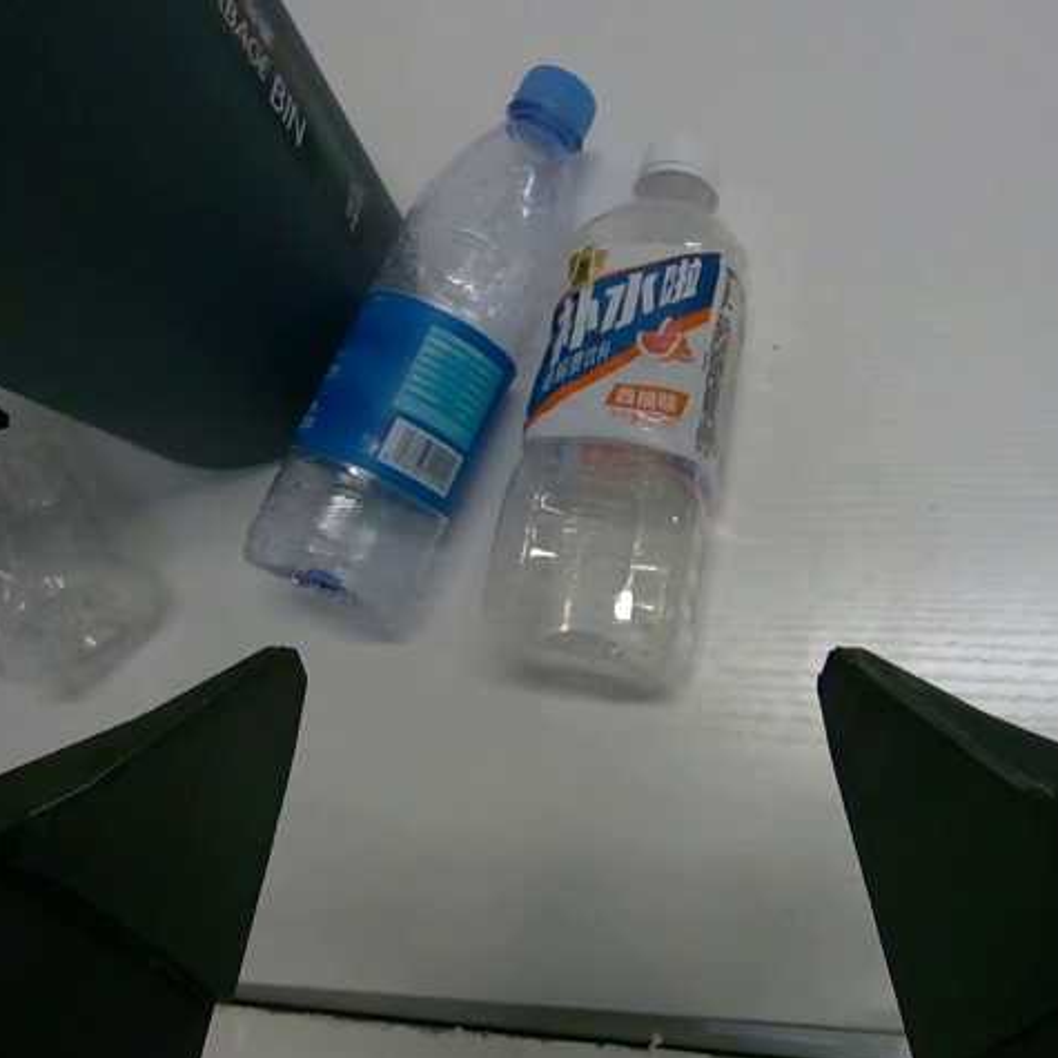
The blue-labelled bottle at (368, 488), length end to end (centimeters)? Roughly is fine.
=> About 22 centimeters.
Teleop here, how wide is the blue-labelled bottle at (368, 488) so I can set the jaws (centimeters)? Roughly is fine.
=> About 6 centimeters.
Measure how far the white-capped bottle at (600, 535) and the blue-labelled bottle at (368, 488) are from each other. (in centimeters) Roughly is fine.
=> About 8 centimeters.
